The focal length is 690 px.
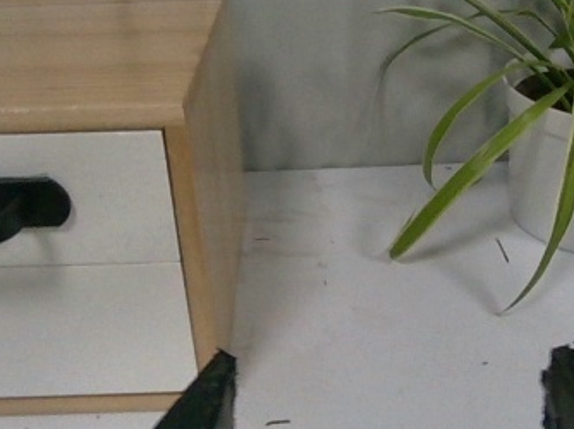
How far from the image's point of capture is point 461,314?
1.672ft

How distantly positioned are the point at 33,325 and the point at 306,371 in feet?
0.585

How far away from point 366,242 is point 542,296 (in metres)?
0.152

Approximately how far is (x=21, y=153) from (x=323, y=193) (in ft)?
1.225

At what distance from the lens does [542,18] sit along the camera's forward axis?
0.610 meters

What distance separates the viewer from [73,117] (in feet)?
1.081

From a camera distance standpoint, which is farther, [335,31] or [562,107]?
[335,31]

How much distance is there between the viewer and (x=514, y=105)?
54.3 cm

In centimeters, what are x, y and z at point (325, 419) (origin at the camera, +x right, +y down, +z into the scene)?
(2.4, 12.9, 42.8)

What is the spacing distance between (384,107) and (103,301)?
0.376 meters

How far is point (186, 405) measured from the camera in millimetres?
86

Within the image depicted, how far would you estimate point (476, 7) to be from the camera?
0.581m

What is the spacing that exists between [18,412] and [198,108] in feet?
0.754

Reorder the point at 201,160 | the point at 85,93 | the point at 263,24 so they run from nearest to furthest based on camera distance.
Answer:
the point at 85,93
the point at 201,160
the point at 263,24

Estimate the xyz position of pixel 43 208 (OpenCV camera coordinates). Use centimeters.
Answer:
(-12.4, -0.3, 35.3)

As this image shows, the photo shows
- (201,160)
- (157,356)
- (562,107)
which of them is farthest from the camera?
(562,107)

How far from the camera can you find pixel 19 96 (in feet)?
1.125

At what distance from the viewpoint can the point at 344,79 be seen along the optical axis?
2.141ft

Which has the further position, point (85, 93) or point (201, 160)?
point (201, 160)

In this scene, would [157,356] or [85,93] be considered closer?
[85,93]

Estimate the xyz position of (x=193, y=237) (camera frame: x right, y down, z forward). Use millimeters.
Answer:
(-50, 12, 366)

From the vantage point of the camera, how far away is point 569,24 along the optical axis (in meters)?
0.531

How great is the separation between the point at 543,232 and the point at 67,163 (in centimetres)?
40.7
